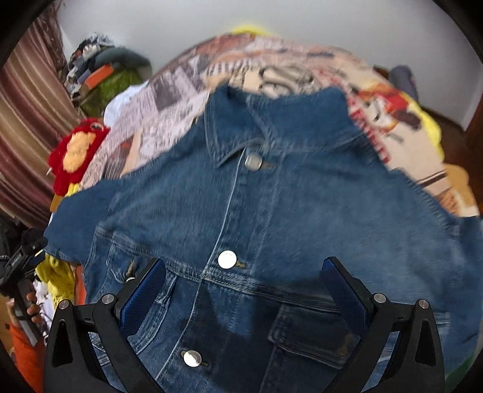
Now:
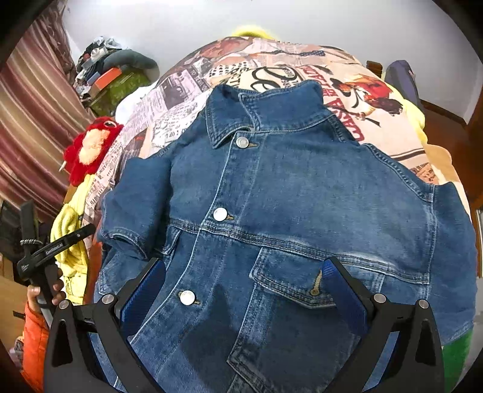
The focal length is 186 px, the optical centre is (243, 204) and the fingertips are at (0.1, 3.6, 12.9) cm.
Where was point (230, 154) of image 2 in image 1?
[237, 177]
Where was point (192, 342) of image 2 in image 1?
out of view
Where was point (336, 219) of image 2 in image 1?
[367, 264]
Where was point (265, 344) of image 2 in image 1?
out of view
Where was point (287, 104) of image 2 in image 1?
[309, 114]
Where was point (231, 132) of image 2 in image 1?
[239, 147]
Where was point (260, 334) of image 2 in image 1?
out of view
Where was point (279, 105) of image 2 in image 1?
[298, 116]
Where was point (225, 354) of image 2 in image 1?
out of view
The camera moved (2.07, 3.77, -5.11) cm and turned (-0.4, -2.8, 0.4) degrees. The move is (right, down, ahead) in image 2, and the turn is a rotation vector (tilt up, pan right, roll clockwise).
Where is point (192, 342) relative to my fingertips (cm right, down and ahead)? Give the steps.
Same point in image 1: out of view, so can't triangulate
Estimated depth: about 12.8 cm
Right of the camera: about -4.6 cm
Down from the camera: about 12.4 cm
Offset = (right, down, depth) - fingertips = (-4.6, 12.4, 12.8) - (0.1, 3.6, 12.9) = (-4.7, 8.8, -0.1) cm
Would the fingertips close on that exact spot? no
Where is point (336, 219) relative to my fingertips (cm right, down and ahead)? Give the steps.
Same point in image 1: (367, 264)
Lens distortion: too large to triangulate
Estimated depth: about 17.8 cm
Right of the camera: about 9.8 cm
Down from the camera: about 1.5 cm
Offset = (right, down, depth) - fingertips = (9.8, 1.5, 17.8) - (0.1, 3.6, 12.9) = (9.7, -2.1, 4.9) cm
Would the fingertips close on that exact spot? no
